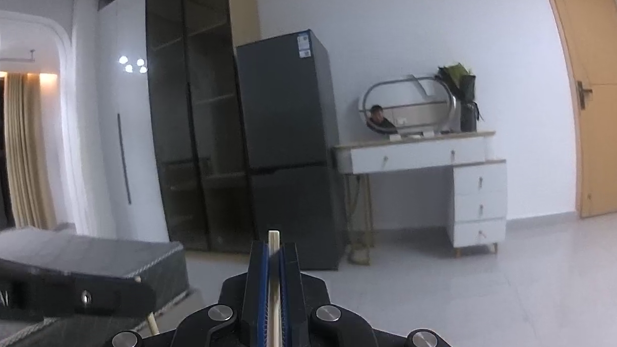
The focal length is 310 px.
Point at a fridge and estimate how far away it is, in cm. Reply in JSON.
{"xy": [284, 73], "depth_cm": 168.7}
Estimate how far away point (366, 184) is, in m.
2.036
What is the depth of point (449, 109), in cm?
179.1
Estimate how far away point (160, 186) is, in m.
2.253
